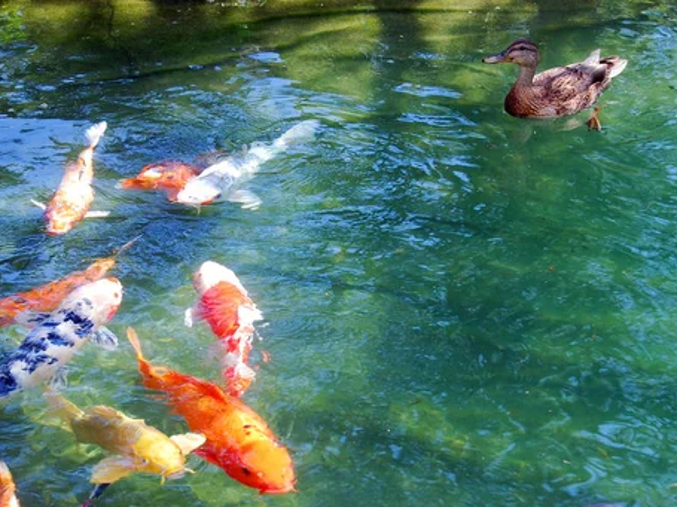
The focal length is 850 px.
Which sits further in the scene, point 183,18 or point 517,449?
point 183,18

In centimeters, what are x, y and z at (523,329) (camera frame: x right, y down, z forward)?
(110, 45, 502)

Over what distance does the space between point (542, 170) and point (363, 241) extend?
1.84m

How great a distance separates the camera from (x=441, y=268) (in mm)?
5595

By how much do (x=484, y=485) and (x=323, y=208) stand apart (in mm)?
2727

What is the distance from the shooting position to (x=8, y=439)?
4370mm

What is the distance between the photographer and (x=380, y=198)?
250 inches

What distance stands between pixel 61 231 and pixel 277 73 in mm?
3156

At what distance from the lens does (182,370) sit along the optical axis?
15.7 feet

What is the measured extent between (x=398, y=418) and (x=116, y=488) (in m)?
1.45

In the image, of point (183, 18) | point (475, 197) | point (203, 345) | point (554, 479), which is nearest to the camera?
point (554, 479)

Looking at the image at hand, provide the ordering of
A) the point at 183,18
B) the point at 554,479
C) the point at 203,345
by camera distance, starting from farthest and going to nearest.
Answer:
the point at 183,18 → the point at 203,345 → the point at 554,479

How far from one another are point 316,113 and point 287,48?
1.69 meters

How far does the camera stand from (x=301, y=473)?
4.13m

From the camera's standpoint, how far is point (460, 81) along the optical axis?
8.22 meters

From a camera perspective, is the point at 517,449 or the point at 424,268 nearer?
the point at 517,449

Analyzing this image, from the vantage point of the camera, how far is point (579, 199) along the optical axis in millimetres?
6295

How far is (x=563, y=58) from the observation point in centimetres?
899

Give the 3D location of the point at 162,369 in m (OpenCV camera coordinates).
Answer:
(-0.95, 0.63, 4.60)

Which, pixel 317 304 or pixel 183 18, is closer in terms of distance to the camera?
pixel 317 304

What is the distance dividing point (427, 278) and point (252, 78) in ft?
11.6

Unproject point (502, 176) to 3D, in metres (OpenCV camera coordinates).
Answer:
(1.30, -0.62, 6.70)

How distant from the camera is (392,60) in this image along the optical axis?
862 cm
